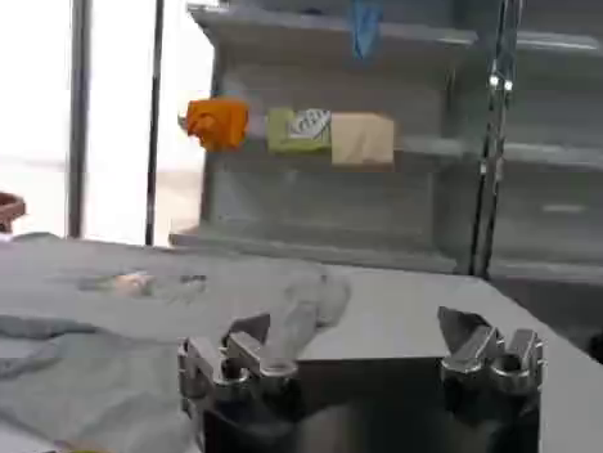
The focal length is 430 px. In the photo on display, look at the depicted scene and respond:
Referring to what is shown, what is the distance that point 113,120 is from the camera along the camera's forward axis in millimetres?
2008

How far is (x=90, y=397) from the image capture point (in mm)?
290

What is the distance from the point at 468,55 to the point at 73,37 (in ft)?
5.55

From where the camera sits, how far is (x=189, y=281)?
613 millimetres

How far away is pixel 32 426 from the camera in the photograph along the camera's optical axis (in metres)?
0.26

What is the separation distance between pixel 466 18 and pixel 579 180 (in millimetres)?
700

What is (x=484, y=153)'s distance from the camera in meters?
1.15

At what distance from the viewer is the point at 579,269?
51.12 inches

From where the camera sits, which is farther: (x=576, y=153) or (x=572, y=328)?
(x=572, y=328)

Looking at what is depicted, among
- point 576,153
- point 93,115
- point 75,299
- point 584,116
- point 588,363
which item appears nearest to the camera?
point 588,363

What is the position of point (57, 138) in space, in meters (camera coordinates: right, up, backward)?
(-1.108, 0.402, -2.069)

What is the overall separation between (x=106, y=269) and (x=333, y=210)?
1117mm

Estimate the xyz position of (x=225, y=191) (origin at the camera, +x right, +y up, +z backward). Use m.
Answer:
(-0.293, 0.139, -1.724)

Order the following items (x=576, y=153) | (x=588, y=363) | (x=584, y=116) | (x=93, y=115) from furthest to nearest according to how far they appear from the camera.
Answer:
(x=93, y=115) → (x=584, y=116) → (x=576, y=153) → (x=588, y=363)

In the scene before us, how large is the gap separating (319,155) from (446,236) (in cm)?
56.0

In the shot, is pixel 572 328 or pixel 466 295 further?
pixel 572 328

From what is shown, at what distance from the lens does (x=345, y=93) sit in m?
1.64

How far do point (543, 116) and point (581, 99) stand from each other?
6.65 inches

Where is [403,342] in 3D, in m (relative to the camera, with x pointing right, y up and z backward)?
(0.105, -0.119, -0.427)

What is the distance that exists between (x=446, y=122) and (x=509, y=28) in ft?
1.67

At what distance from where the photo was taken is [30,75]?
80.86 inches

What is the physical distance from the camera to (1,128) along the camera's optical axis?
2100mm

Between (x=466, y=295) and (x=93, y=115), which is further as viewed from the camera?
(x=93, y=115)
